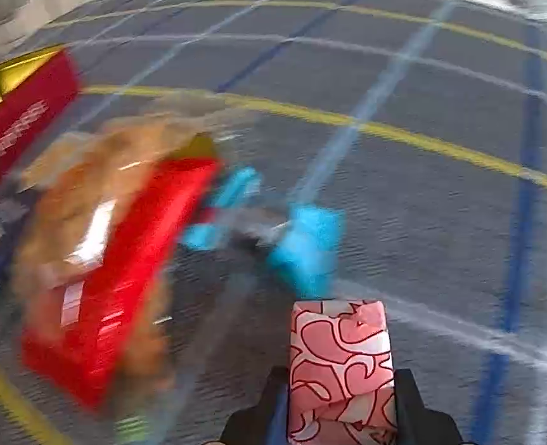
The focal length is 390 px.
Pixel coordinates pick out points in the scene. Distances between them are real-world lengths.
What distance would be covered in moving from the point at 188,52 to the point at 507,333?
13.20 inches

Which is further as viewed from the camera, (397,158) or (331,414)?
(397,158)

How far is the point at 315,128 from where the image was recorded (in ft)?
0.73

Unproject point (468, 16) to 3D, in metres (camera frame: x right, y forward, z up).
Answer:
(0.205, 0.356, 0.243)

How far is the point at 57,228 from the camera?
0.13 meters

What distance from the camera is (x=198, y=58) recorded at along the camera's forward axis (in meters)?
0.32

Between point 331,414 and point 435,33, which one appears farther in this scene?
point 435,33

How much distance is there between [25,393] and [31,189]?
0.12 meters

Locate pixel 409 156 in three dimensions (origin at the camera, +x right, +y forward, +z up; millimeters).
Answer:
(71, 198, 37)

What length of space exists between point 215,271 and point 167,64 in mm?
238

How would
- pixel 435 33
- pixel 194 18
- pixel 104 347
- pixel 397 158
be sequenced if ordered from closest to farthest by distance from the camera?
pixel 104 347 → pixel 397 158 → pixel 435 33 → pixel 194 18

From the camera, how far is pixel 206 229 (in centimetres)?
14.8

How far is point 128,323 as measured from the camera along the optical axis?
12.1cm

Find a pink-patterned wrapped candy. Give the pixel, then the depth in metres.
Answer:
(341,369), 0.102 metres

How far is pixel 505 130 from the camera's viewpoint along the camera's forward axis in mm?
208

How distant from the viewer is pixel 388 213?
173 mm

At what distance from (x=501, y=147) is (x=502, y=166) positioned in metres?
0.02

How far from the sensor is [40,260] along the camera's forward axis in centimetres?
12.9
